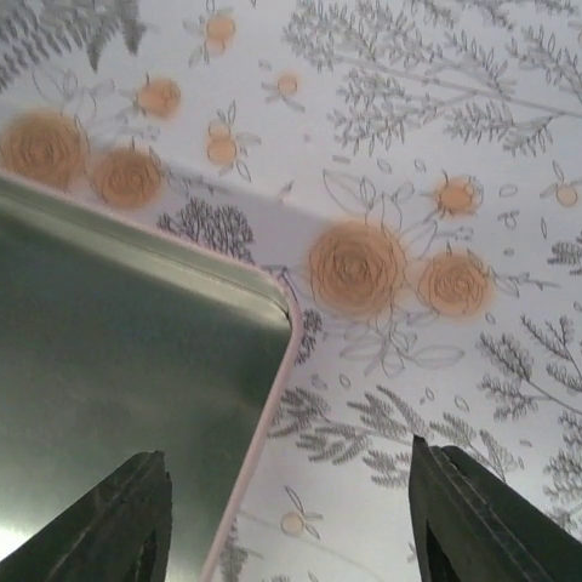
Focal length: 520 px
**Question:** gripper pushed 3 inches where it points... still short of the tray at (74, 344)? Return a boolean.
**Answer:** True

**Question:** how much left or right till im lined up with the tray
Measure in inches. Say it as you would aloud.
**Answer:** Left four inches.

